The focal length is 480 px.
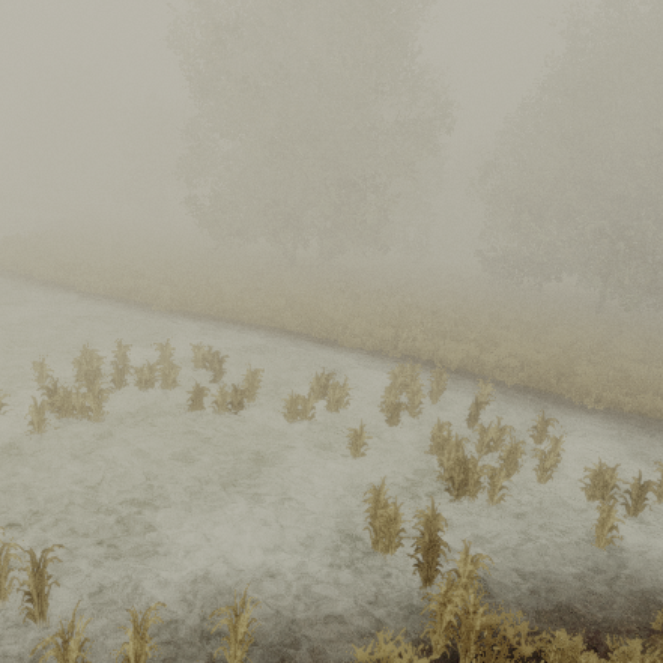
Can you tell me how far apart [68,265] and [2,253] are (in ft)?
14.7

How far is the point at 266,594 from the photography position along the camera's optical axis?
4935 millimetres

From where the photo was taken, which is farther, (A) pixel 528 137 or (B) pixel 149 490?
(A) pixel 528 137

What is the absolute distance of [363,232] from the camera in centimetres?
2948

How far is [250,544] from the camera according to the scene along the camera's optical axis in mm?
5734

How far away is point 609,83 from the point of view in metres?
24.5

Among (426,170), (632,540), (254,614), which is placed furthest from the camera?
(426,170)

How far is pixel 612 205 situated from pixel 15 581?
28.4 meters

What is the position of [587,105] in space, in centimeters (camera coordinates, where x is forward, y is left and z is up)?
(2475, -1305, 1143)

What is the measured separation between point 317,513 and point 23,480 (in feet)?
13.3

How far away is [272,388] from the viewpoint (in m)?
11.0

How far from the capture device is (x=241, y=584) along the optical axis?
16.6 feet

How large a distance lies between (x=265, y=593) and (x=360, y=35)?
2496cm

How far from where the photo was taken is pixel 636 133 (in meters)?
26.8

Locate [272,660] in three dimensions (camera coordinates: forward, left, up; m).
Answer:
(4.14, 0.52, -2.92)

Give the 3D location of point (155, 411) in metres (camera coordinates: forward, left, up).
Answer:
(9.27, 3.37, -1.55)

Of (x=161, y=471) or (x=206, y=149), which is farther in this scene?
(x=206, y=149)

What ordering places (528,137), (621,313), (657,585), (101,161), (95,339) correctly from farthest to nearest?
(101,161)
(528,137)
(621,313)
(95,339)
(657,585)

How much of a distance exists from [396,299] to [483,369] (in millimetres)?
8828

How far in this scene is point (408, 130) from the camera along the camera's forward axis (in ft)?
83.6

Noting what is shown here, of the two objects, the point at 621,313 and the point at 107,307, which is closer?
the point at 107,307

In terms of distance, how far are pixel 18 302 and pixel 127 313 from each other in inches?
127

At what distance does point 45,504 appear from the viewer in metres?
6.16
